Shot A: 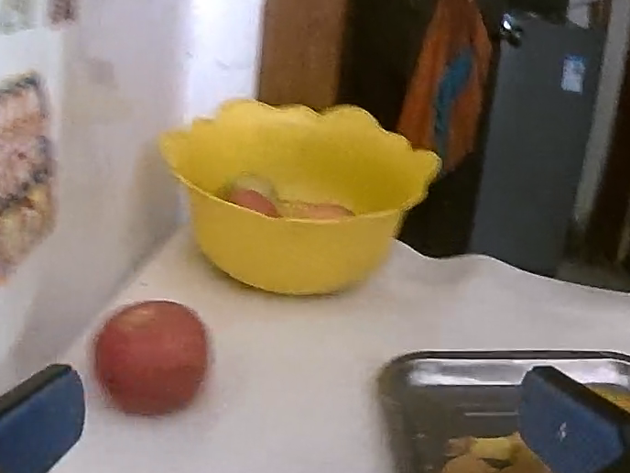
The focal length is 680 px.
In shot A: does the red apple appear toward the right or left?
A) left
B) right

A

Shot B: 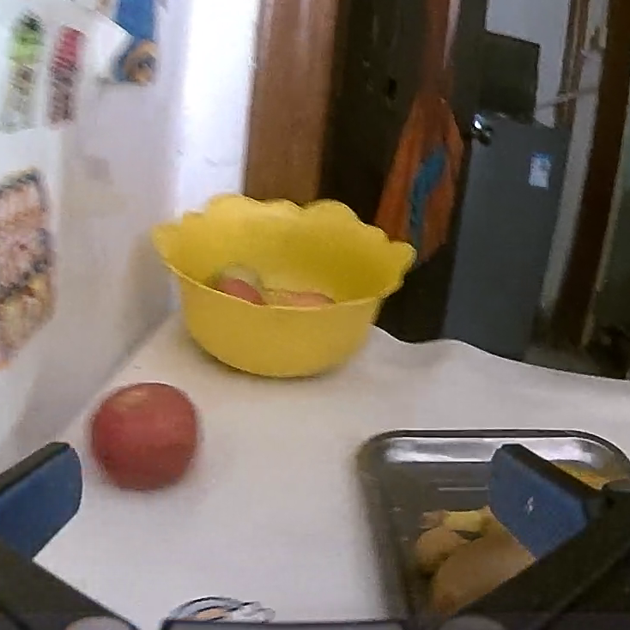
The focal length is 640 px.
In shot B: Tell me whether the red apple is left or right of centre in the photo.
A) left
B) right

A

